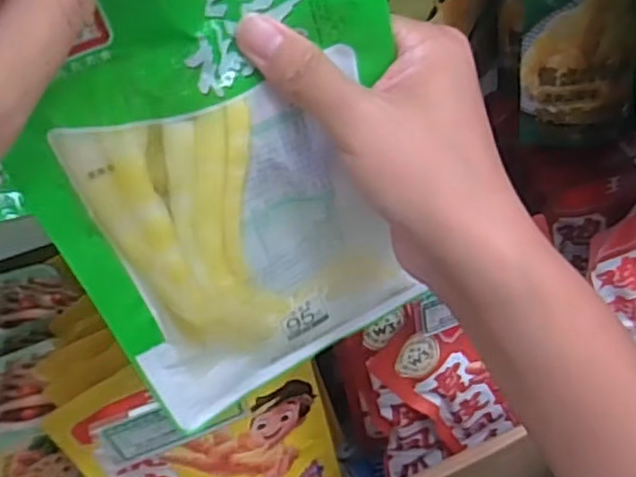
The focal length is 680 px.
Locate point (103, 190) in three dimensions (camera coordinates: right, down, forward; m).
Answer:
(-0.080, -0.020, 0.281)

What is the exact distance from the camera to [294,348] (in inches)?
14.79

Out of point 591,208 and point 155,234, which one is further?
point 591,208

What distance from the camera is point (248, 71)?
0.893 ft

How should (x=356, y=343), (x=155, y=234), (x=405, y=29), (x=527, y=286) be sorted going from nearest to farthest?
1. (x=527, y=286)
2. (x=405, y=29)
3. (x=155, y=234)
4. (x=356, y=343)

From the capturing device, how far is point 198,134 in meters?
0.28

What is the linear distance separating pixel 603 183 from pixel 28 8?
18.93 inches

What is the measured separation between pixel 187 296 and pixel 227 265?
2.3 centimetres

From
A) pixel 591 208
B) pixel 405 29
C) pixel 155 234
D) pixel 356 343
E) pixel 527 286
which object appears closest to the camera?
pixel 527 286

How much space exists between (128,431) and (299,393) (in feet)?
0.52

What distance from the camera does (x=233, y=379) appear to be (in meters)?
0.37

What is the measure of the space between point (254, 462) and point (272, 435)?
0.02 m

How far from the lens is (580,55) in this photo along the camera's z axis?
0.45 meters

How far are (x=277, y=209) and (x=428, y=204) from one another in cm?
9.0

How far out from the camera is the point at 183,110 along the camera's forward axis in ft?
0.89

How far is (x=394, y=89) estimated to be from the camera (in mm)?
258

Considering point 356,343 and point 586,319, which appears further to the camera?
point 356,343

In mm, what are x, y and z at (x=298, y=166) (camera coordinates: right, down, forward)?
(-7, -32, 297)

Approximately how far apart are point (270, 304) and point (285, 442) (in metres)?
0.27

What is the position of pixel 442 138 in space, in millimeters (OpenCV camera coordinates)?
(45, -36, 242)

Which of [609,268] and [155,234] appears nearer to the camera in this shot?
[155,234]

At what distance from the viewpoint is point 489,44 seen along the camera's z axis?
0.53 meters

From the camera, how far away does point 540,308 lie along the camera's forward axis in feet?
0.79
